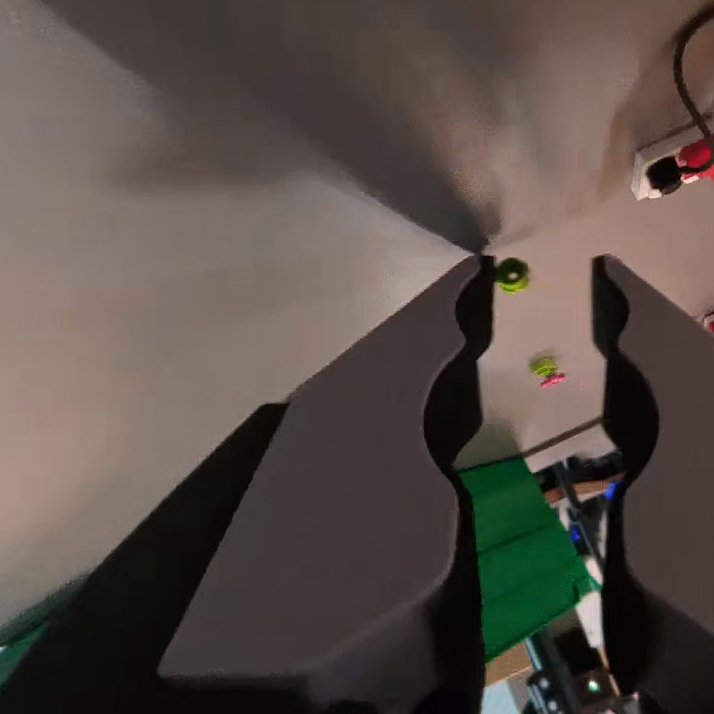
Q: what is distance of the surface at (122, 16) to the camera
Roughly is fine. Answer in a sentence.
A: It's about 0.07 meters away.
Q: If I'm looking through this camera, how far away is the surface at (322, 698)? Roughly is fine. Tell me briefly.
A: Around 0.07 meters.
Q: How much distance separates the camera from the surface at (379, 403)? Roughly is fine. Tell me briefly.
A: Approximately 0.10 meters.
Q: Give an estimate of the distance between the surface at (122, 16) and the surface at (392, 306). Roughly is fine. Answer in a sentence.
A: They're about 0.10 meters apart.
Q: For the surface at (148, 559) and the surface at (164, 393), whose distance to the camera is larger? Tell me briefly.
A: The surface at (164, 393), by depth.
